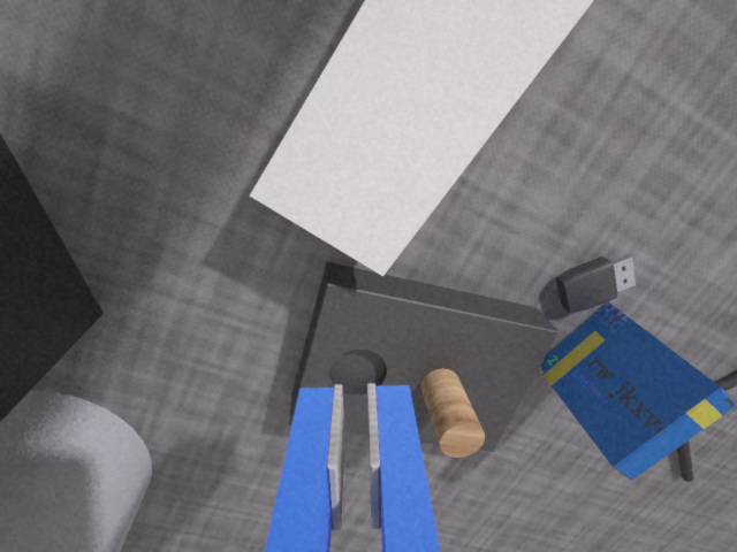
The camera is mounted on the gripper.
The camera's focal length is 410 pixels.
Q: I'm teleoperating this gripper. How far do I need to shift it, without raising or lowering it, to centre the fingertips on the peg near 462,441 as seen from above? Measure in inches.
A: 2.1
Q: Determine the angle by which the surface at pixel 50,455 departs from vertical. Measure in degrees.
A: 0
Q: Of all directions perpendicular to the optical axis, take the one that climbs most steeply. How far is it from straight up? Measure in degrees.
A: 64
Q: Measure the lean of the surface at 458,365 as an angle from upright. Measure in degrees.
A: 89
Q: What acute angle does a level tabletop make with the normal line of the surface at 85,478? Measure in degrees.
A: 0
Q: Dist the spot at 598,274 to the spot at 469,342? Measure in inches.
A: 2.3
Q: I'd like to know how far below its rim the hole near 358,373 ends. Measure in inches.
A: 0.2
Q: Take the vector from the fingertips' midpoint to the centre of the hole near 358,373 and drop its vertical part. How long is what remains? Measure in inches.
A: 1.2
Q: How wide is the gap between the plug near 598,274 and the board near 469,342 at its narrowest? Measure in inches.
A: 0.4
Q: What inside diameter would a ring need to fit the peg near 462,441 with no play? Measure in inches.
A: 0.6
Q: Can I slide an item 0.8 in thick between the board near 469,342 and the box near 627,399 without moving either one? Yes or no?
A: No
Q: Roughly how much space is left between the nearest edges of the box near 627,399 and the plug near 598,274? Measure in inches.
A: 0.2
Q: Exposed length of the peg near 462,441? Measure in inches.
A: 1.1
